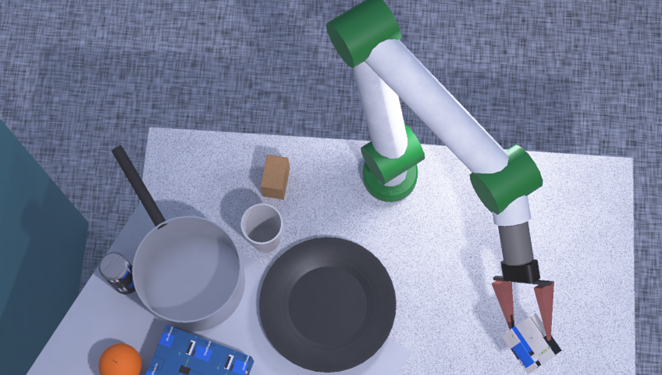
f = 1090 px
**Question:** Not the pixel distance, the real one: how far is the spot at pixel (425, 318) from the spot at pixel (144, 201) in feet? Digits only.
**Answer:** 1.9

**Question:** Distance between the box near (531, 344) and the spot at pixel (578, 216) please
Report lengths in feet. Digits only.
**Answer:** 1.2

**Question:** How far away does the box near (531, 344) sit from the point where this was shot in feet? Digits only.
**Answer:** 6.0

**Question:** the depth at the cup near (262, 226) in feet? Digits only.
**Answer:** 7.0

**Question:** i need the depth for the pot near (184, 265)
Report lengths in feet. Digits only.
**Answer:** 6.9

